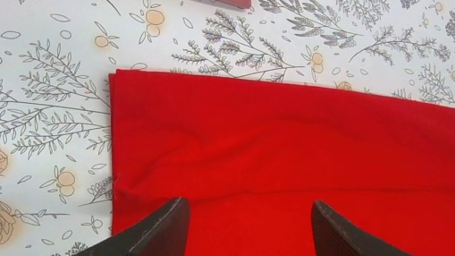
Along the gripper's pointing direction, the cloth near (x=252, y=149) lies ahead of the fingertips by 4 in.
